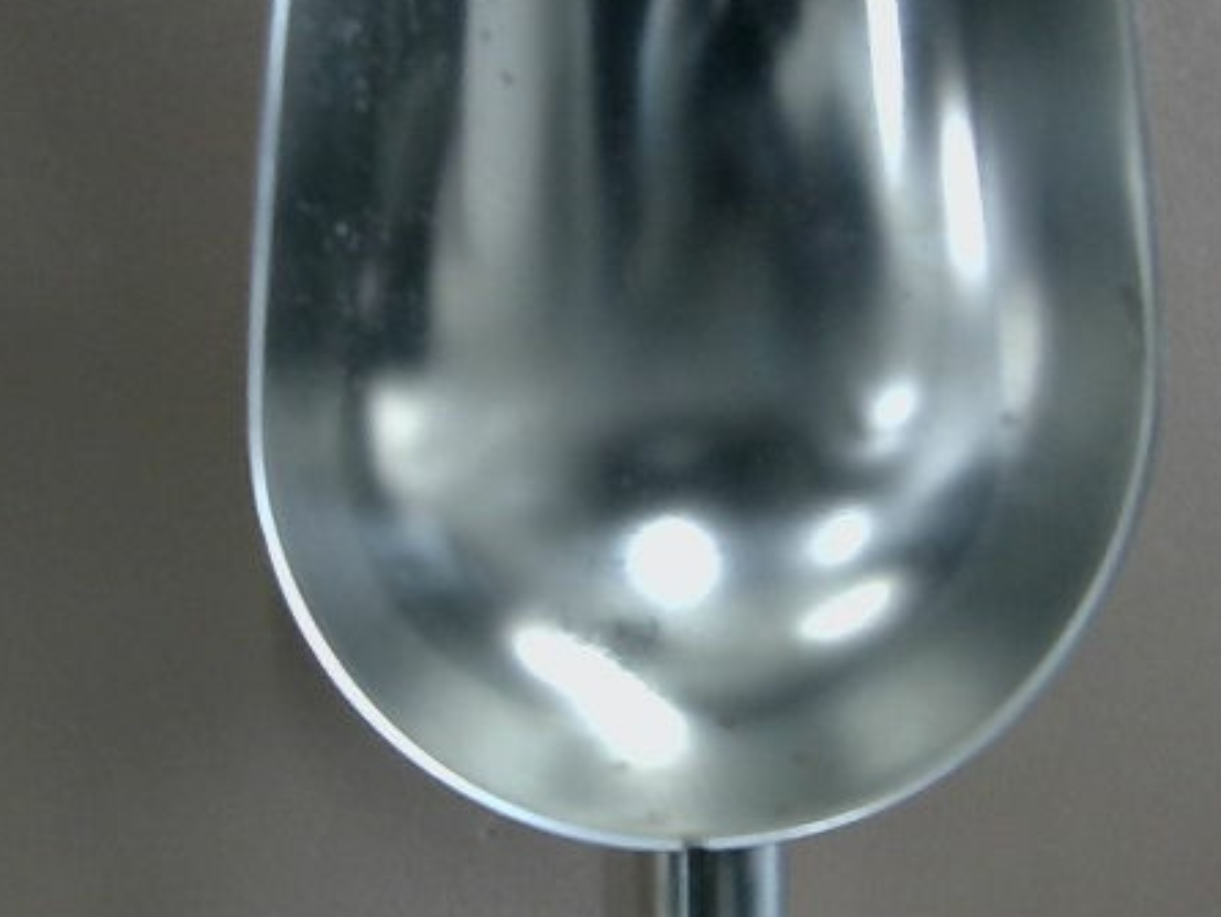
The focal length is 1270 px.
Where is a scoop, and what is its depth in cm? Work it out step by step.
Pixel: (704, 349)
Edge pixels: (253, 418), (1151, 418)
Size in the image = 1151 - 253 = 898 px
Actual size ≈ 11.9 cm
Distance from the camera = focal length * actual size / size in the image = 1270 * 11.9 / 898 = 16.8 cm
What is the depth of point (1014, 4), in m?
0.168
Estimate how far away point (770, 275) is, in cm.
16.6
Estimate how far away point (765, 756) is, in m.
0.164
